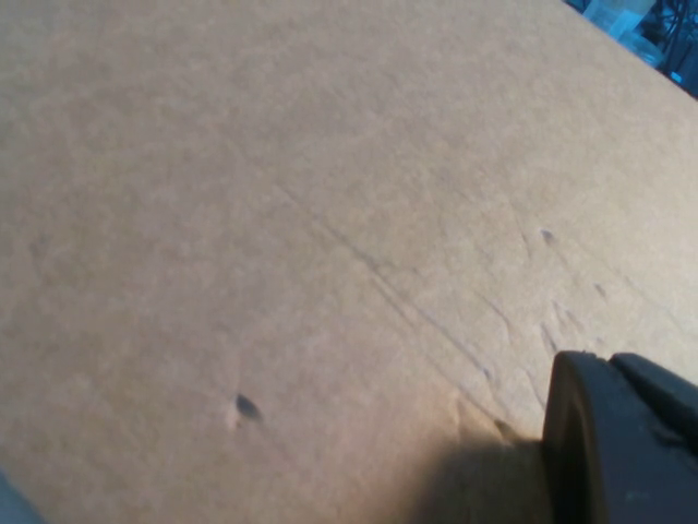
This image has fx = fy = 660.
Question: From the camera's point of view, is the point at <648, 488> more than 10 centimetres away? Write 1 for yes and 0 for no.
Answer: 0

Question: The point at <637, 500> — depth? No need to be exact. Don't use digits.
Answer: Seven centimetres.

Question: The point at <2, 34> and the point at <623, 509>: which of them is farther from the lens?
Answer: The point at <2, 34>.

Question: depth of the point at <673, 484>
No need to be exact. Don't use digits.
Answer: Eight centimetres.

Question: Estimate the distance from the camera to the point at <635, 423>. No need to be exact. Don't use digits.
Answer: Nine centimetres.

